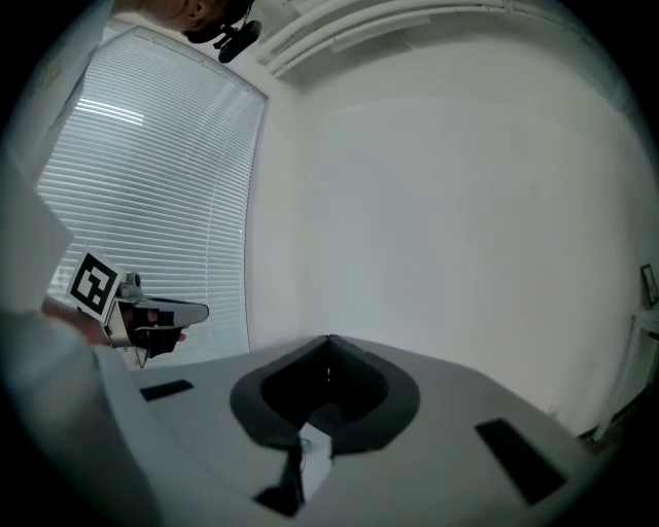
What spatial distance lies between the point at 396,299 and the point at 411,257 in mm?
166

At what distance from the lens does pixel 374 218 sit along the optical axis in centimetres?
62.8

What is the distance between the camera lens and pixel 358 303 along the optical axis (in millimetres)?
645

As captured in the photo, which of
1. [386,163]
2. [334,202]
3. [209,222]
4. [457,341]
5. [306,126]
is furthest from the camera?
[306,126]

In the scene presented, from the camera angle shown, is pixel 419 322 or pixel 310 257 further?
pixel 310 257

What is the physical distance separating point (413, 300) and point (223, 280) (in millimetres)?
740

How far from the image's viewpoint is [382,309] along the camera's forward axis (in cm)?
58.8

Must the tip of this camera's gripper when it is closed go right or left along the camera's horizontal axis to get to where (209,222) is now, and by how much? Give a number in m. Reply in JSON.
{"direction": "left", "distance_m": 0.476}

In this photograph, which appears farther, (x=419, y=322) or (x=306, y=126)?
(x=306, y=126)

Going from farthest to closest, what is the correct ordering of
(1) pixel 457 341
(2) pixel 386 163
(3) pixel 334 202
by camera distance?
(3) pixel 334 202 > (2) pixel 386 163 > (1) pixel 457 341

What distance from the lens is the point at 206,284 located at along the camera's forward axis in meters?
0.50

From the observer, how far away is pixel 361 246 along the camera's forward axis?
65.3 centimetres

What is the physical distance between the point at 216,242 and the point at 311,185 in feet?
1.89

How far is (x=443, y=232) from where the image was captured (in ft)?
1.58

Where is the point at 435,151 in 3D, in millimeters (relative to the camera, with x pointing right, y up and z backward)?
(432, 454, -489)

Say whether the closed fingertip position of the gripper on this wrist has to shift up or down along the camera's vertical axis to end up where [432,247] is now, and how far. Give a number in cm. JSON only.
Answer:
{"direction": "up", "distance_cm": 10.5}

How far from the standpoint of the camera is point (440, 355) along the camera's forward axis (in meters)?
0.45

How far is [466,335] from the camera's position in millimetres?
409

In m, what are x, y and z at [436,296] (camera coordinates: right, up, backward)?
(0.377, -0.125, -0.484)

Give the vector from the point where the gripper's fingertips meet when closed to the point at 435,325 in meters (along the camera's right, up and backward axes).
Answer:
(0.385, -0.178, -0.369)

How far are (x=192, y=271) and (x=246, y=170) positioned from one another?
540 mm

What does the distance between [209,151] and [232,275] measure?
0.57 meters

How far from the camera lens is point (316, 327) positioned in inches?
29.83

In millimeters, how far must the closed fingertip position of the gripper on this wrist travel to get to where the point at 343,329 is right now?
628

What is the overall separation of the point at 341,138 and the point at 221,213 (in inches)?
28.98

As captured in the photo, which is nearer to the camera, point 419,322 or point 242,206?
point 419,322

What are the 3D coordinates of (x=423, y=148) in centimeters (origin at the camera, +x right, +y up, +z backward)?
(39.6, 47.9, -51.3)
